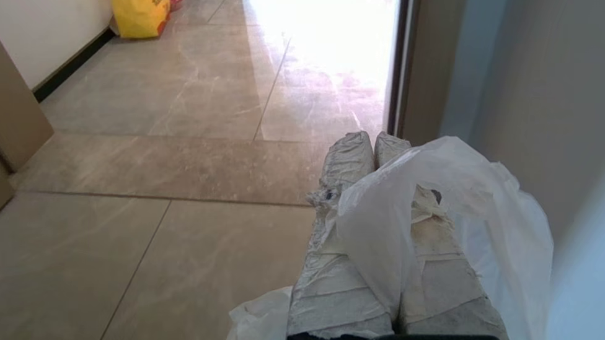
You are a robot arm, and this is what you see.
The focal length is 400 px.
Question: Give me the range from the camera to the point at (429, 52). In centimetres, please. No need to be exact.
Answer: 70 centimetres

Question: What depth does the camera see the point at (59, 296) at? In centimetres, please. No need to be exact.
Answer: 87 centimetres

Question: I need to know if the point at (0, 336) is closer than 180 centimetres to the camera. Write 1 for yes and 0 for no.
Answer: 1

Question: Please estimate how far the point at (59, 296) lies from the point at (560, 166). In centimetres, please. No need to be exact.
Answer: 94 centimetres

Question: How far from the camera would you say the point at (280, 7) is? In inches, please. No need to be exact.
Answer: 78 inches

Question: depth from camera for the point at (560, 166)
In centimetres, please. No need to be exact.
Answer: 45 centimetres

